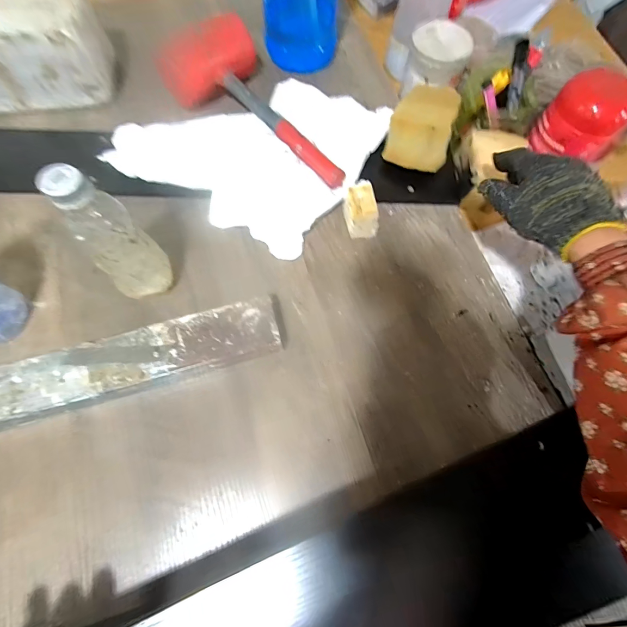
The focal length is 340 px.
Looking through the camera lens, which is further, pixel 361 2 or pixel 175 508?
pixel 361 2

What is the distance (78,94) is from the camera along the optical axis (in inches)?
18.60

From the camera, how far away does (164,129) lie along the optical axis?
17.76 inches

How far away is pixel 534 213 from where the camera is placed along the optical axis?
0.311 metres

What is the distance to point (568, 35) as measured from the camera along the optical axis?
22.78 inches

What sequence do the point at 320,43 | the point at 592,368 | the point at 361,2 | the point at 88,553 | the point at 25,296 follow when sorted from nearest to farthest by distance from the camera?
the point at 592,368, the point at 88,553, the point at 25,296, the point at 320,43, the point at 361,2

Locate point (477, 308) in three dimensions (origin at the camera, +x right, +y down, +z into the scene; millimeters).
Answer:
(201, -6, 418)

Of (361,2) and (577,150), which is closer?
(577,150)

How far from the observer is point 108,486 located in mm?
333

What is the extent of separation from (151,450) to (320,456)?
0.172 meters

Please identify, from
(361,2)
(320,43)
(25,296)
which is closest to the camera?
(25,296)

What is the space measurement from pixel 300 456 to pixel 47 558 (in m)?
0.245

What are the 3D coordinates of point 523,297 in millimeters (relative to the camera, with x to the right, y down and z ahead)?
(269, -20, 437)

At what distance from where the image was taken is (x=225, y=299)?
40.9 cm

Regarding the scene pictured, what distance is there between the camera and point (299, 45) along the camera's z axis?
529 mm

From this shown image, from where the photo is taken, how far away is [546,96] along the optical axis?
45.3cm

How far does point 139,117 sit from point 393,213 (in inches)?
16.13

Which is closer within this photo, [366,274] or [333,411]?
[333,411]

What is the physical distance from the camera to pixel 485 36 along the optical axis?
52.1 centimetres

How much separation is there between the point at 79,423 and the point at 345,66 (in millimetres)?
631

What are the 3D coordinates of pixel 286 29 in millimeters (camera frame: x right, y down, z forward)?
(-41, -425, 511)

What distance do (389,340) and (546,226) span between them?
0.186 meters

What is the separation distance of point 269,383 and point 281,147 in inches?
12.14
